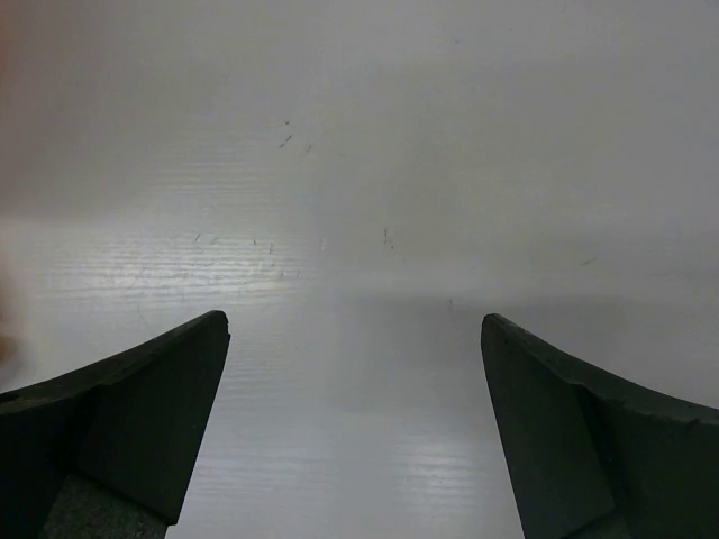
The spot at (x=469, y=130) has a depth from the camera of 265 mm.
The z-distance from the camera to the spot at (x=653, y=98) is 262 mm.
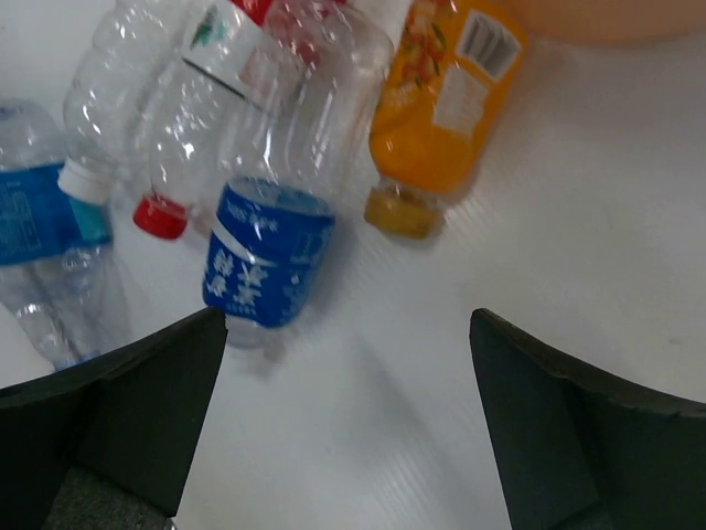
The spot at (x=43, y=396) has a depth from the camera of 72 mm.
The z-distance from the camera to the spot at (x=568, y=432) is 78 mm.
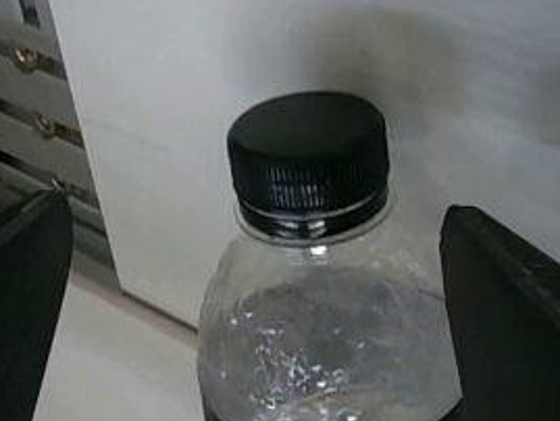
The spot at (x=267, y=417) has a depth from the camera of 169 mm.
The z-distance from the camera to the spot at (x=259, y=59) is 186 mm.
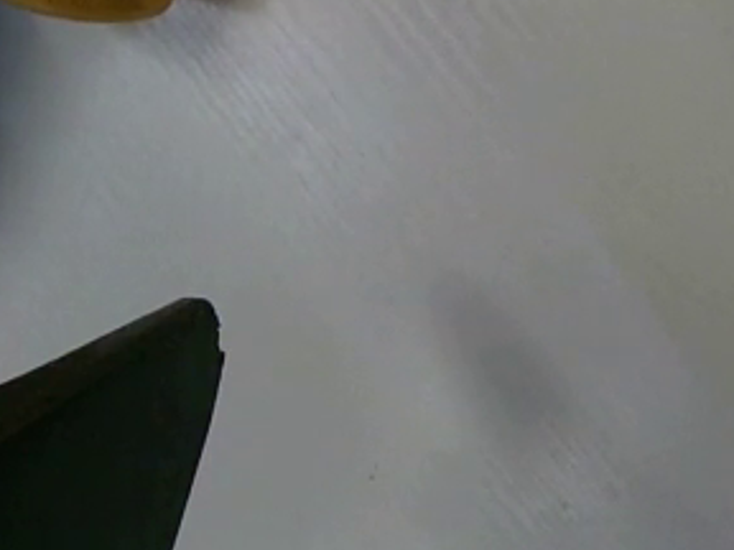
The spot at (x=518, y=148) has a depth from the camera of 207 mm.
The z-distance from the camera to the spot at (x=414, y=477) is 239 mm.
